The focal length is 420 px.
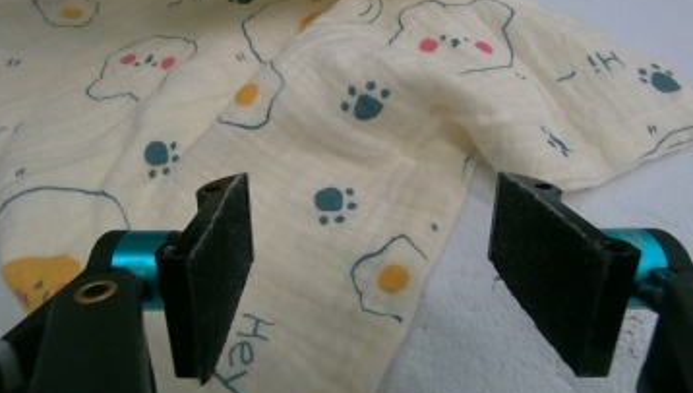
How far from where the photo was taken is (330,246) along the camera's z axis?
0.146 meters

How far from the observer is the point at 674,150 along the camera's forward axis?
16.5 cm

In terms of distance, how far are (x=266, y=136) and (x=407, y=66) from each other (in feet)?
0.207

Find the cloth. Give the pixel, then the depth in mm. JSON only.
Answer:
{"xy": [306, 101], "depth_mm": 167}

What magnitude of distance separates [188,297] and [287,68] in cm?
12.3

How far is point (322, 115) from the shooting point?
16.7cm

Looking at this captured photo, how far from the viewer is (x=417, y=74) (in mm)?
159

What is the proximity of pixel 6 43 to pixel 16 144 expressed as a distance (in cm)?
8.7

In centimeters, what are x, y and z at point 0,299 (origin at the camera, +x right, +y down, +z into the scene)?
(-11.8, 3.5, 13.8)

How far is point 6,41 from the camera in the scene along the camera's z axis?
223 mm

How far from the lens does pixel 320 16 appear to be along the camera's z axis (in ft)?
0.672

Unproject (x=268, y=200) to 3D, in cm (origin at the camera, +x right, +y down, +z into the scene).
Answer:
(-3.0, 0.1, 15.8)

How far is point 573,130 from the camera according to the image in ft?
0.566

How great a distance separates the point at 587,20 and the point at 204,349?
233 millimetres

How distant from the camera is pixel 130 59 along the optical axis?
210mm

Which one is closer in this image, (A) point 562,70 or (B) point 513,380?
(B) point 513,380

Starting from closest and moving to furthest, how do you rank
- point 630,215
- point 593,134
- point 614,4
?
point 630,215 < point 593,134 < point 614,4

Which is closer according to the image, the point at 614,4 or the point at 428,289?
the point at 428,289
